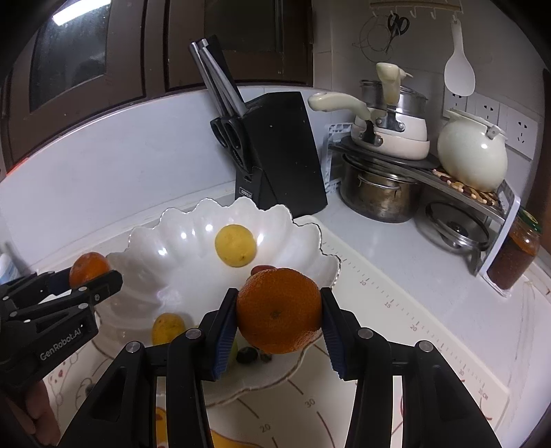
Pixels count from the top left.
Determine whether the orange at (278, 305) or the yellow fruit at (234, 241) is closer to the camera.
orange
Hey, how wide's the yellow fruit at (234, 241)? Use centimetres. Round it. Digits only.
5
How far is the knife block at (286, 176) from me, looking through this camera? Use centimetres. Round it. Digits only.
32
